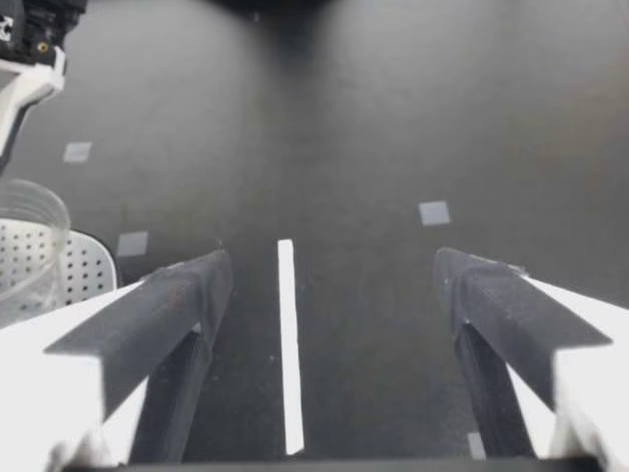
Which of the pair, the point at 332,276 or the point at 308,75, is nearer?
the point at 332,276

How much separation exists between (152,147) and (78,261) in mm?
116

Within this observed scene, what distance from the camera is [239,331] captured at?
39.6cm

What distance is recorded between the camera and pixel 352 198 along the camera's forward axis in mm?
445

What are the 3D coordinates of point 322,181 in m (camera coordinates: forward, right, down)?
(0.455, 0.005, -0.039)

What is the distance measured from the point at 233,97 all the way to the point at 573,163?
26.1 cm

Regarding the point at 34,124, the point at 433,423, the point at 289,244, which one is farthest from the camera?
the point at 34,124

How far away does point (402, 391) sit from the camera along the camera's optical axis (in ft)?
1.206

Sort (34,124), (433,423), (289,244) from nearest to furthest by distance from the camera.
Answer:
(433,423), (289,244), (34,124)

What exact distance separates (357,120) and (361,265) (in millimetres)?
127

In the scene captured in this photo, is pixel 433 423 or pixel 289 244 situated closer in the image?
pixel 433 423

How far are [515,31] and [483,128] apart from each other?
115 millimetres

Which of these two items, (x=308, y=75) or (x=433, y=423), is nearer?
(x=433, y=423)

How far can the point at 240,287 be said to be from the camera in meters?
0.413

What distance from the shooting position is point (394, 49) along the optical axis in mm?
525

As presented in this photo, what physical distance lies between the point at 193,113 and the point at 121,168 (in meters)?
0.071

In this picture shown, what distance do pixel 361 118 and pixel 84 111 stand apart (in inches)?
8.64

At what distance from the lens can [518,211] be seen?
0.429m

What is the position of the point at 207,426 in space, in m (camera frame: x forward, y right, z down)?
(0.365, -0.061, 0.108)

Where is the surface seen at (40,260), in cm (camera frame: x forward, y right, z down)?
(41.4, -17.5, 1.5)

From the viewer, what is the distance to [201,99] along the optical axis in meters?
0.510

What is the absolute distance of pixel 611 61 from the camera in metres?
0.501

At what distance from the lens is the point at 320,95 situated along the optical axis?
50.2 cm
